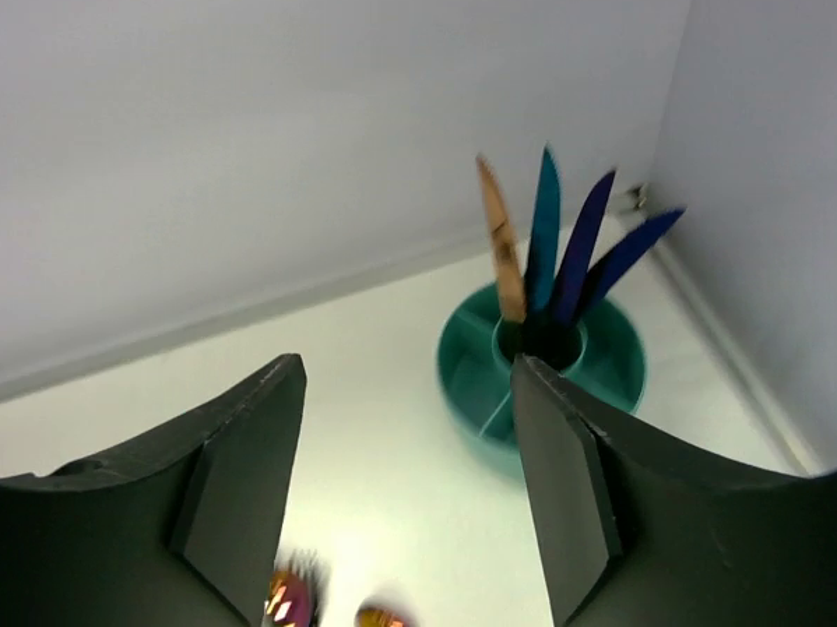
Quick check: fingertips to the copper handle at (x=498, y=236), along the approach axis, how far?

About 17.0 cm along the axis.

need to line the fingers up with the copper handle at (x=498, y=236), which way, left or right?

Should be right.

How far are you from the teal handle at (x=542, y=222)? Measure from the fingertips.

About 22.8 cm.

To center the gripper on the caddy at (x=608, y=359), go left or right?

right

